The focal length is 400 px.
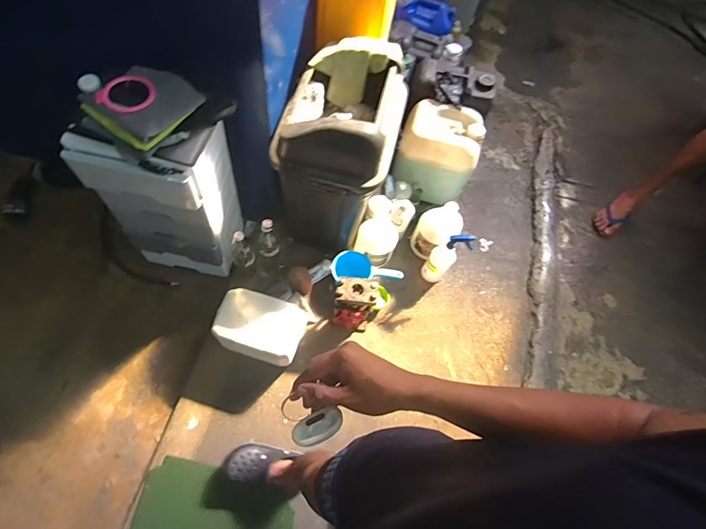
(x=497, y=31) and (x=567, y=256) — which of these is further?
(x=497, y=31)

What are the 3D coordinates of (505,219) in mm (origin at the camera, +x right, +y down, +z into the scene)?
(647, -194, 1816)

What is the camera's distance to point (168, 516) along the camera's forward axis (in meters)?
1.156

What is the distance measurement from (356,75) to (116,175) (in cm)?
78.2

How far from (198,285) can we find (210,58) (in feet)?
2.761

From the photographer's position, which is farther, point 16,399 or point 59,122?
point 59,122

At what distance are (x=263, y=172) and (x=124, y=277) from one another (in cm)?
74.5

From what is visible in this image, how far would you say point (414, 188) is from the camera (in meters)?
1.667

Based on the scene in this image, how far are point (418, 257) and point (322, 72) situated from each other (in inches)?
31.05

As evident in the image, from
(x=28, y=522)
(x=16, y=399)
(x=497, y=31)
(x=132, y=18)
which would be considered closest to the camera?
(x=132, y=18)

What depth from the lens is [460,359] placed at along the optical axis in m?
1.530

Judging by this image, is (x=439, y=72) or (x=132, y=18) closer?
(x=132, y=18)

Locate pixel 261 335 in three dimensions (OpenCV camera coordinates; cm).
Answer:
(-30.6, 23.5, 128.6)

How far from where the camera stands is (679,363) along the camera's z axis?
1.645 m

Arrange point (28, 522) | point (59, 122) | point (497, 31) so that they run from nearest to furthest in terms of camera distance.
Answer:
point (28, 522)
point (59, 122)
point (497, 31)

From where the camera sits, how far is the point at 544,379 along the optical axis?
4.961ft

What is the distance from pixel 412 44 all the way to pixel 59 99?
146.1 cm

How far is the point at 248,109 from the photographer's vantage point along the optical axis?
45.09 inches

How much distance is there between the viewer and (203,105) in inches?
39.49

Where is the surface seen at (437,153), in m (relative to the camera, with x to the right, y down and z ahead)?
(0.308, -0.415, 1.546)

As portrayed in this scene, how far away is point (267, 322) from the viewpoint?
1309 millimetres

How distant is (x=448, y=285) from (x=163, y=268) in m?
1.152

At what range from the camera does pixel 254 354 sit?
131.2cm
